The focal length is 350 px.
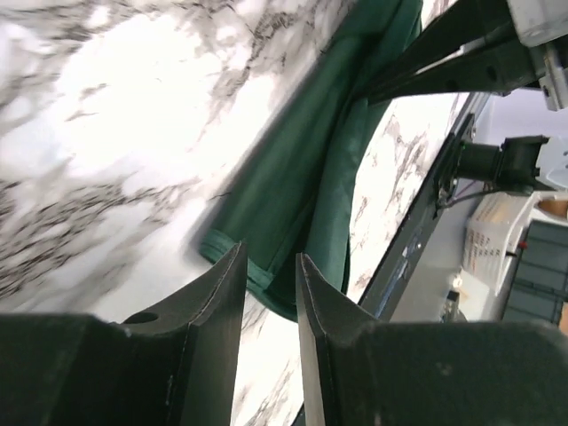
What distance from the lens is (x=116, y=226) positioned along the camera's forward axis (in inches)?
5.62

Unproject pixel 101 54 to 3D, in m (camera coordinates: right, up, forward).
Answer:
(-0.066, 0.058, 0.122)

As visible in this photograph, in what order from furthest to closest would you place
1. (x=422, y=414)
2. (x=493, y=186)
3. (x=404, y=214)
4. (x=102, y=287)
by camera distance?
(x=493, y=186)
(x=404, y=214)
(x=102, y=287)
(x=422, y=414)

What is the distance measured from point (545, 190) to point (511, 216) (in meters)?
0.36

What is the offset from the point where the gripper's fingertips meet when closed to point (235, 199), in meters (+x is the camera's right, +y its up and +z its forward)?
(-0.021, 0.028, 0.040)

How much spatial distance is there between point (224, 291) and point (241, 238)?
0.293 feet

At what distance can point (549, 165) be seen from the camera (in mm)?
476

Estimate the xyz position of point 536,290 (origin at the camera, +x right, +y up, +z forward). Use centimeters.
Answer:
(170.2, -50.0, 233.9)

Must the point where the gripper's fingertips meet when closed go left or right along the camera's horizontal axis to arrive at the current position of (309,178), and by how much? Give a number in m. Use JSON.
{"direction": "right", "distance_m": 0.022}

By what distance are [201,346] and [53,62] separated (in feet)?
0.34

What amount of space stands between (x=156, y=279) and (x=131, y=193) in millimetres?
44

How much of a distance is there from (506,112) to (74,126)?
2.991 ft

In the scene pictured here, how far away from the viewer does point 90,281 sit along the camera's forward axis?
14.0 centimetres

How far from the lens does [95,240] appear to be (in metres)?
0.14

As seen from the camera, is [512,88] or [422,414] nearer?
[422,414]

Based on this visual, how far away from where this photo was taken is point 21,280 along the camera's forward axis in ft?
0.39

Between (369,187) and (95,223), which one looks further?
(369,187)

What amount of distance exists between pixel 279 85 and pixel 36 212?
138 millimetres

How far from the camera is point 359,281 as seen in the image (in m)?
0.39

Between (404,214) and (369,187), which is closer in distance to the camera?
(369,187)

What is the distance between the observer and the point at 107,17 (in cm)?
12.1

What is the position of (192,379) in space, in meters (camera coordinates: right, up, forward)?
(-0.020, -0.034, 0.072)

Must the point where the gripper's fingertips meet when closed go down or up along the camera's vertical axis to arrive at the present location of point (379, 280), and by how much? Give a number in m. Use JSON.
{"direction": "down", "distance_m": 0.062}

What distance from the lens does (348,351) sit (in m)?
0.04

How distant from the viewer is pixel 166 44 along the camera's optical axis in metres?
0.14

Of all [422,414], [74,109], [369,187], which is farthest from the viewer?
[369,187]

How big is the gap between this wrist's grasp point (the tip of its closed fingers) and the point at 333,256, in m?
0.07
